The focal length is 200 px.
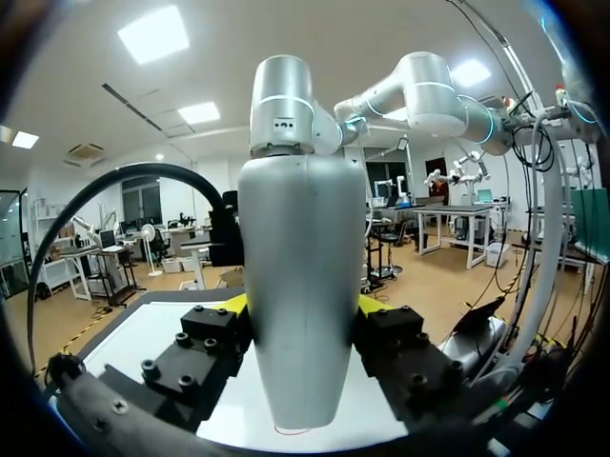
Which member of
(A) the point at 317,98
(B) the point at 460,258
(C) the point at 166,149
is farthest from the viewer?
(C) the point at 166,149

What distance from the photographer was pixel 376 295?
6.206 ft

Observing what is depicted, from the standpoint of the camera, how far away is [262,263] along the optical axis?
7.6cm

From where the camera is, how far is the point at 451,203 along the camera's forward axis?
473.0cm

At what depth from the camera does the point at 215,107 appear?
2.52 meters

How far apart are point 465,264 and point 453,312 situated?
132.4 cm

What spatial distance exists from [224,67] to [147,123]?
1.74m

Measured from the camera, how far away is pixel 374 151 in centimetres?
514.9

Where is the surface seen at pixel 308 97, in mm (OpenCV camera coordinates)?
(5, -188, 261)

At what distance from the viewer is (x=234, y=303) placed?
9.3 cm

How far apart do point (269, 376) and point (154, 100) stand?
3112 millimetres

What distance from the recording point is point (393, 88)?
367 millimetres

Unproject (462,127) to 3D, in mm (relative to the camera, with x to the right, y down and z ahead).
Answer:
(336, -203, 292)

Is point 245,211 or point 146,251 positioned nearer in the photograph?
point 245,211

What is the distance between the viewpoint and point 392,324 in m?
0.07

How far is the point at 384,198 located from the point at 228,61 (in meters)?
4.29

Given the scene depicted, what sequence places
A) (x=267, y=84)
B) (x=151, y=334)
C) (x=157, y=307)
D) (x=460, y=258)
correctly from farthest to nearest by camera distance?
(x=460, y=258)
(x=157, y=307)
(x=151, y=334)
(x=267, y=84)

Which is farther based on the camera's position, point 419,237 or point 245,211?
point 419,237

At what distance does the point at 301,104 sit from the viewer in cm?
24.9

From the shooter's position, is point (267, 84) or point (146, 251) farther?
point (146, 251)

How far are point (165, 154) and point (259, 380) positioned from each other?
5.05 m

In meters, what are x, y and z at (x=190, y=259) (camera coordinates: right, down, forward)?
(-2.123, 0.687, 3.258)

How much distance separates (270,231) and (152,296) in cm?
68.2
